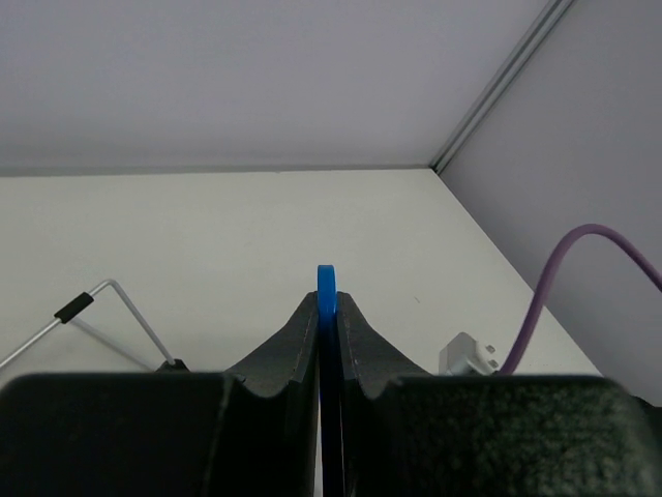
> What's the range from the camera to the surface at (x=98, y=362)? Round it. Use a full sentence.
The depth of the surface at (x=98, y=362) is 38 centimetres.
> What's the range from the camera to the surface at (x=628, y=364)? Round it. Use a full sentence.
The depth of the surface at (x=628, y=364) is 72 centimetres.
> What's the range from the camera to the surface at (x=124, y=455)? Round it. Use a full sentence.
The depth of the surface at (x=124, y=455) is 3 centimetres.
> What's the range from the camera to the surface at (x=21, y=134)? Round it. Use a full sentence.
The depth of the surface at (x=21, y=134) is 48 centimetres.
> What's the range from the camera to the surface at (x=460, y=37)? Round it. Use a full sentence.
The depth of the surface at (x=460, y=37) is 70 centimetres.
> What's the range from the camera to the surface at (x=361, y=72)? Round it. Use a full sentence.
The depth of the surface at (x=361, y=72) is 66 centimetres.
